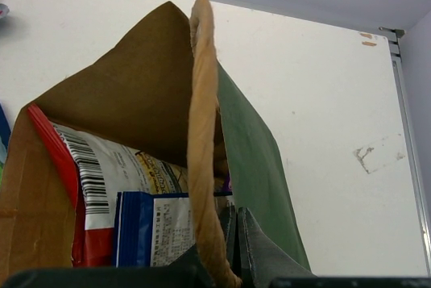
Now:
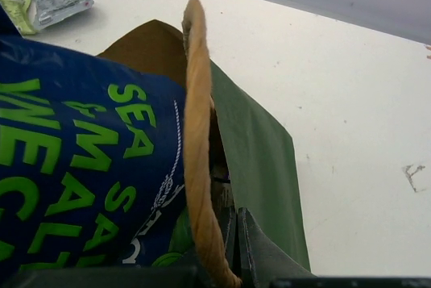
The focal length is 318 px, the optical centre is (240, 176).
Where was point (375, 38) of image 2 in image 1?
[311, 29]
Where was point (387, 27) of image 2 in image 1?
[321, 17]
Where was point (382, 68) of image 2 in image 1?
[322, 57]
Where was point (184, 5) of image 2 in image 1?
[114, 8]
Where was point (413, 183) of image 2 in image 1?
[365, 165]
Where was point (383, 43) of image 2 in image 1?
[319, 33]
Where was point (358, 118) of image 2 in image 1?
[305, 108]
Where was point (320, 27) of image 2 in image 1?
[257, 22]
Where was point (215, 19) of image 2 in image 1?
hidden
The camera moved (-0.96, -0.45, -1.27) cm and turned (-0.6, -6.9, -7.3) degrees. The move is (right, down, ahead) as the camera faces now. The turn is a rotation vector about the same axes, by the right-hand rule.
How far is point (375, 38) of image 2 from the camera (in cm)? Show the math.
In image 1: (311, 29)
Lens distortion: small
With the camera's turn undone = (311, 29) rotated by (0.6, 6.9, 7.3) degrees = (372, 32)
Shift in y = 32 - 38 = -6 px, too small to triangulate
Depth ≈ 55.7 cm
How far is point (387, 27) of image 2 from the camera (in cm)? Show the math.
In image 1: (321, 17)
Lens distortion: small
With the camera's turn undone = (321, 17) rotated by (0.6, 6.9, 7.3) degrees = (385, 20)
Shift in y = 20 - 27 = -7 px, too small to triangulate
Depth ≈ 57.2 cm
